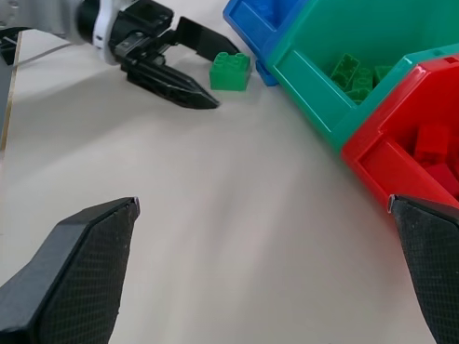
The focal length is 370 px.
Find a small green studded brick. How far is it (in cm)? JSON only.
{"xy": [231, 70], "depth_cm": 32.6}
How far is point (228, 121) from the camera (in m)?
0.31
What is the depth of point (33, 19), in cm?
30.8
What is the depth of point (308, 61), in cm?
27.4
